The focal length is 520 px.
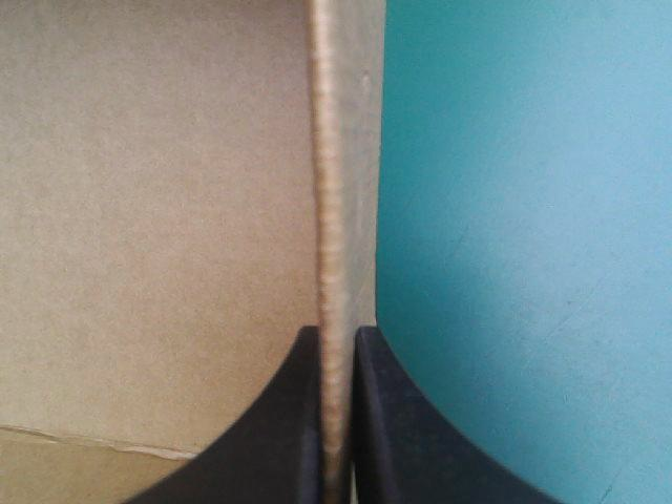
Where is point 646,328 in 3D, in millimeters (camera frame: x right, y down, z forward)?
(189, 61, 317)

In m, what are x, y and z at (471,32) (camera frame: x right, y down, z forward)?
(0.107, -0.153, 0.409)

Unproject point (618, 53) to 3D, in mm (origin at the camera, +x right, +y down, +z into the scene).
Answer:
(199, -123, 367)

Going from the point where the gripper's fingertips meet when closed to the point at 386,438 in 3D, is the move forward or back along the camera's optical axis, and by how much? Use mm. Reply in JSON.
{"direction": "back", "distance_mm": 47}

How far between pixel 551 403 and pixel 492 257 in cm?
9.8

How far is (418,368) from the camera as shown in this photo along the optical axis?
1.160 ft

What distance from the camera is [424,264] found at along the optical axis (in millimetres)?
370

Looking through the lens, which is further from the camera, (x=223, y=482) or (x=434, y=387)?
(x=434, y=387)

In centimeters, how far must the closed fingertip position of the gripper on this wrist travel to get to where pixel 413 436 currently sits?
4.8

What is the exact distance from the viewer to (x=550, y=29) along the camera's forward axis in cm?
38.8

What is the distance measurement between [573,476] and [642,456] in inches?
1.56

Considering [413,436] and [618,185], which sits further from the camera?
[618,185]

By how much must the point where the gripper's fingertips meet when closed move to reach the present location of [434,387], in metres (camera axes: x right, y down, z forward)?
(0.065, 0.075, 0.224)

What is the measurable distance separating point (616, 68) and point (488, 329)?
0.664 feet

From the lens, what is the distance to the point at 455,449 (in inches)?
2.86

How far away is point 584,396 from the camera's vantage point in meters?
0.318

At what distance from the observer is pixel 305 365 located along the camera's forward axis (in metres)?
0.097

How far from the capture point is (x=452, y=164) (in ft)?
1.260

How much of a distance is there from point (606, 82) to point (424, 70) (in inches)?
5.09

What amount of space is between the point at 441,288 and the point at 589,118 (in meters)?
0.156

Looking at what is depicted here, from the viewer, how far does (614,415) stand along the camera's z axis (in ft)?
1.020

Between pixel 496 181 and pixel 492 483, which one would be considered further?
pixel 496 181

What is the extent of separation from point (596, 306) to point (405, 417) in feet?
0.958

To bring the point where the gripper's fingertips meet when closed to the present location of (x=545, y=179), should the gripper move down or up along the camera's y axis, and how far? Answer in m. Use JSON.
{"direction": "up", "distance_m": 0.066}

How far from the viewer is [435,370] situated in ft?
1.147
